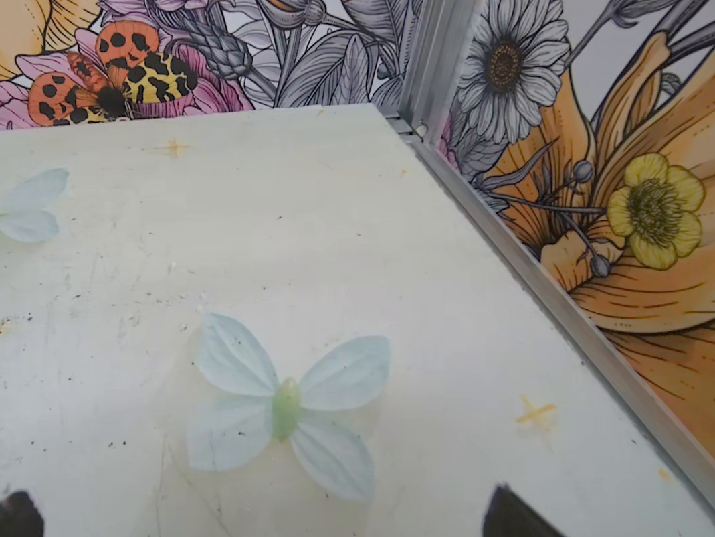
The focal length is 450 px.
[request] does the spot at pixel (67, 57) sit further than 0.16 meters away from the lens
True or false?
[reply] True
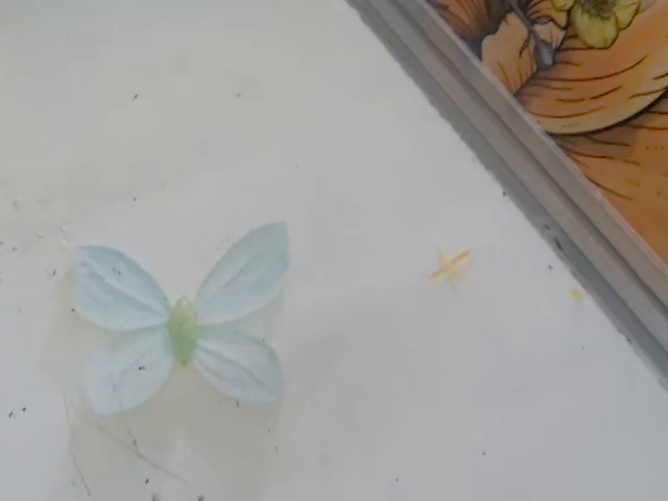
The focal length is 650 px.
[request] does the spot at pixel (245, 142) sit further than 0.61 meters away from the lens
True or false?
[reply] False
